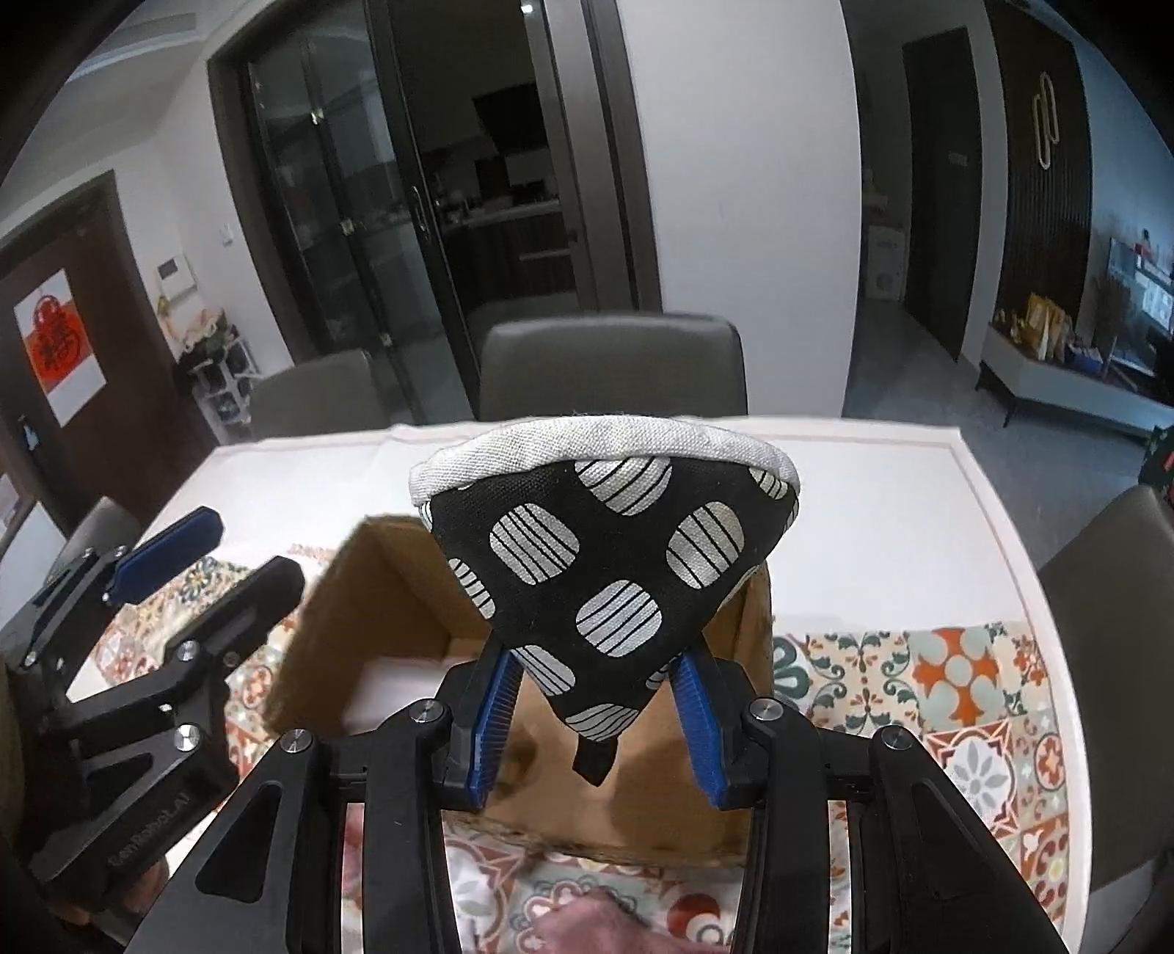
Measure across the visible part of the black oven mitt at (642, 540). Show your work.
Real size ≈ 7.6 cm
Opposite edges: (495, 632), (784, 453)
Size in the image = √((784 - 495)² + (632 - 453)²) = 340 px
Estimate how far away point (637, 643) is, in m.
0.099
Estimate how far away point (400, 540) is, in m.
0.271
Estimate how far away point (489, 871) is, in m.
0.220
